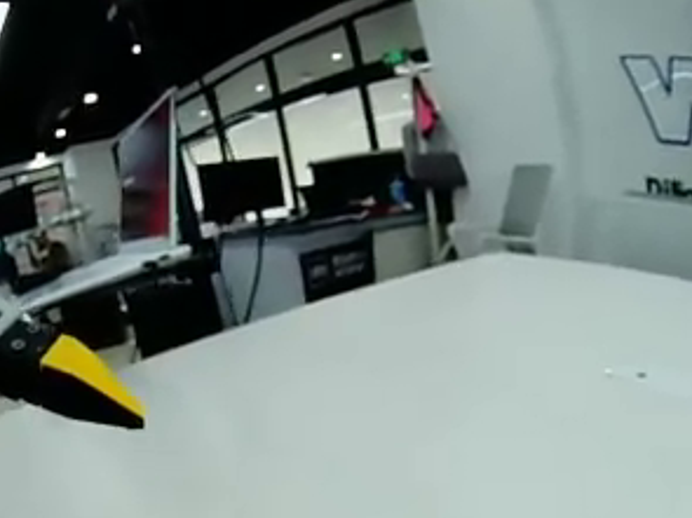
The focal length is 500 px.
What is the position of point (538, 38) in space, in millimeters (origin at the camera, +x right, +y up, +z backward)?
(969, 1133, -2160)

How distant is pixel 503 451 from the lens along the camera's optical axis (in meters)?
0.298

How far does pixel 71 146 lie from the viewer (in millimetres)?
4335

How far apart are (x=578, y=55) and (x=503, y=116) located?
0.531 meters

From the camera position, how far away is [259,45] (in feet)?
13.500

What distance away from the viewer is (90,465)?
1.010ft

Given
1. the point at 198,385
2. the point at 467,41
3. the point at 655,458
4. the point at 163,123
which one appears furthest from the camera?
the point at 467,41

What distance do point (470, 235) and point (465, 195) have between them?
23.7 centimetres

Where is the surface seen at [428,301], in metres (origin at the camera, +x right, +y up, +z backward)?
(0.119, -0.057, -0.717)

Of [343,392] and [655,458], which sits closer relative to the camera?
[655,458]

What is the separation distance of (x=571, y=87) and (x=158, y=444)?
2.403 m

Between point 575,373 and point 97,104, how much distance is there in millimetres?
5031

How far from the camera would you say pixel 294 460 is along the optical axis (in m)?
0.303

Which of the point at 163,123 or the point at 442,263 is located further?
the point at 442,263

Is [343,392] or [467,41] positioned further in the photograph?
[467,41]

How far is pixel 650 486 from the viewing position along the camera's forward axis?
24.1 cm

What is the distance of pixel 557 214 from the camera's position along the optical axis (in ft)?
7.243

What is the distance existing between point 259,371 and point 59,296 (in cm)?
30.8

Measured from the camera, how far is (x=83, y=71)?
144.48 inches

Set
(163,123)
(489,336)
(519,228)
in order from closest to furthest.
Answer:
1. (489,336)
2. (163,123)
3. (519,228)

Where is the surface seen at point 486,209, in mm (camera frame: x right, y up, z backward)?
(724, 284, -2507)

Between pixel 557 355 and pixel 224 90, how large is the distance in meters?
4.786

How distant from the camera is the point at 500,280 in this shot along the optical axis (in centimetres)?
84.1
